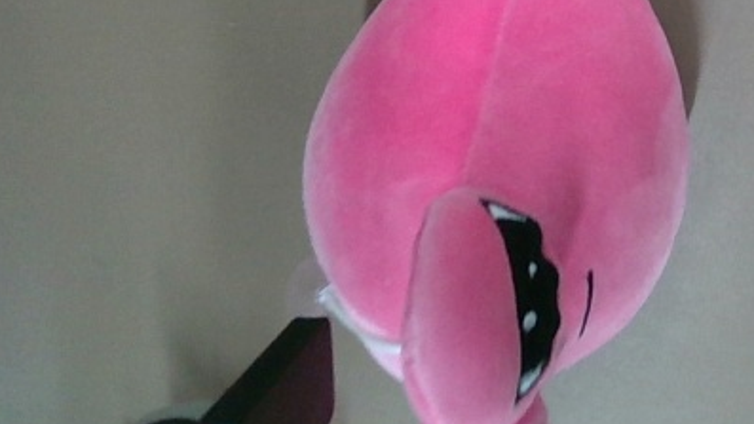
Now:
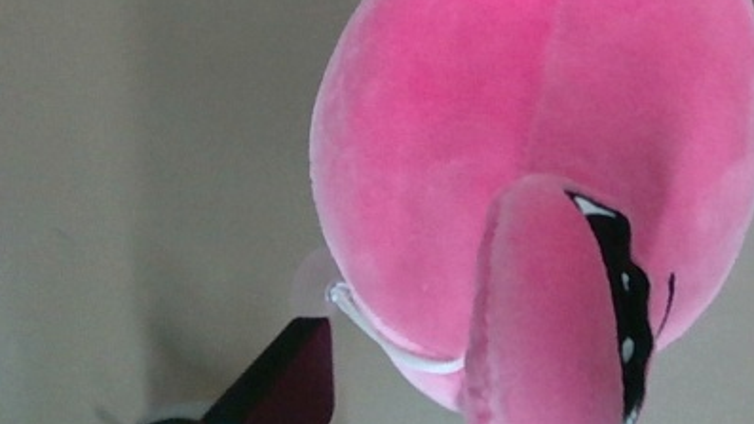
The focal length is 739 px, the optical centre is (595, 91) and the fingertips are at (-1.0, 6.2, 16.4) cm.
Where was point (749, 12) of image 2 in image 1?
[663, 56]
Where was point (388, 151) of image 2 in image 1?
[359, 174]
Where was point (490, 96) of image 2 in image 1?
[437, 129]
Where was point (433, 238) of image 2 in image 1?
[393, 243]
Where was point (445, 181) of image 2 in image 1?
[401, 197]
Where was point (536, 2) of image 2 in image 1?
[475, 54]
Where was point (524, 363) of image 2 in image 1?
[436, 321]
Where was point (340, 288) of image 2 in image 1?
[327, 290]
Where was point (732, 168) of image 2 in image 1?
[640, 185]
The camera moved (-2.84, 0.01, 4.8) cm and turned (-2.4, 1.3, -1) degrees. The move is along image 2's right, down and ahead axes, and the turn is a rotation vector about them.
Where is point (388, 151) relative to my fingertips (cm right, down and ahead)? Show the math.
Same point in image 1: (359, 174)
Lens distortion: small
Without the rotation = (359, 174) rotated by (2.4, -1.3, 1) degrees = (340, 139)
Shift in x = 340 - 388 = -48 px
Pixels from centre = 340 - 595 = -255 px
Depth = (focal length × move right - pixels from centre × move ahead) / shift = (739 × (-2.84) - (-255) × 4.8) / (-48) = (-2098.76 - (-1224)) / (-48) = -874.76 / (-48) = 18.2 cm
Right of the camera = (x - centre x) × depth / focal length = (388 - 595) × 18.2 / 739 = -5.1 cm
Down from the camera = (y - centre y) × depth / focal length = (151 - 91) × 18.2 / 739 = 1.5 cm
Offset = (right, down, depth) - fingertips = (-5.1, 1.5, 18.2) - (-1.0, 6.2, 16.4) = (-4.1, -4.7, 1.8) cm
Between the fingers? no
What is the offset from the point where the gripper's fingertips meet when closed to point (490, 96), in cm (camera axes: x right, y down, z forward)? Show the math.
Same point in image 1: (437, 129)
Lens distortion: small
Without the rotation = (437, 129) rotated by (2.4, -1.3, 1) degrees = (419, 95)
Shift in x = 419 - 490 = -71 px
Pixels from centre = 419 - 595 = -176 px
Depth = (focal length × move right - pixels from centre × move ahead) / shift = (739 × (-2.84) - (-176) × 4.8) / (-71) = (-2098.76 - (-844.8)) / (-71) = -1253.96 / (-71) = 17.7 cm
Right of the camera = (x - centre x) × depth / focal length = (490 - 595) × 17.7 / 739 = -2.5 cm
Down from the camera = (y - centre y) × depth / focal length = (96 - 91) × 17.7 / 739 = 0.1 cm
Offset = (right, down, depth) - fingertips = (-2.5, 0.1, 17.7) - (-1.0, 6.2, 16.4) = (-1.5, -6.1, 1.3) cm
Between the fingers? no
